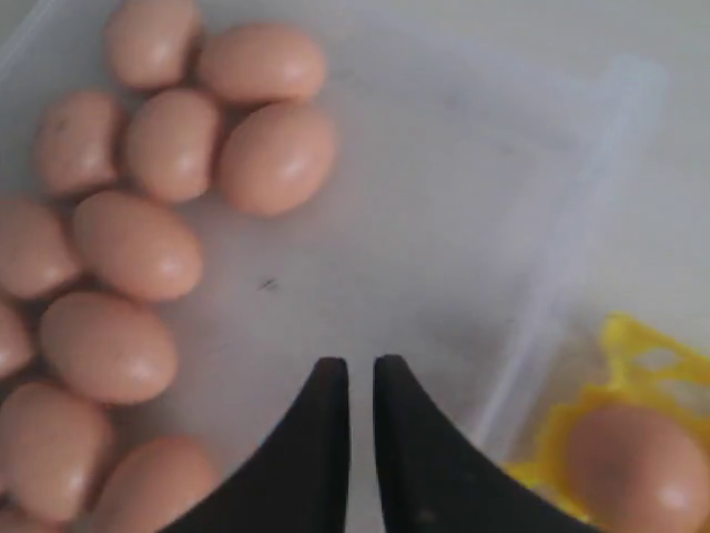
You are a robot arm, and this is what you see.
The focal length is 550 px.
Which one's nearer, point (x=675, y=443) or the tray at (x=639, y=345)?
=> point (x=675, y=443)
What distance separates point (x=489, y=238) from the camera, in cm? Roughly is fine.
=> 25
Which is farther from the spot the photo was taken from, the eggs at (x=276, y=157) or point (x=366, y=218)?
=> point (x=366, y=218)
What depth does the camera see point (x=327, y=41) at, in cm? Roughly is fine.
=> 28
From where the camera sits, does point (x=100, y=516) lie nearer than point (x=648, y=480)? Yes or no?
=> no
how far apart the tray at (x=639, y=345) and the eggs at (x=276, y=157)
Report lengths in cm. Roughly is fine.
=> 16
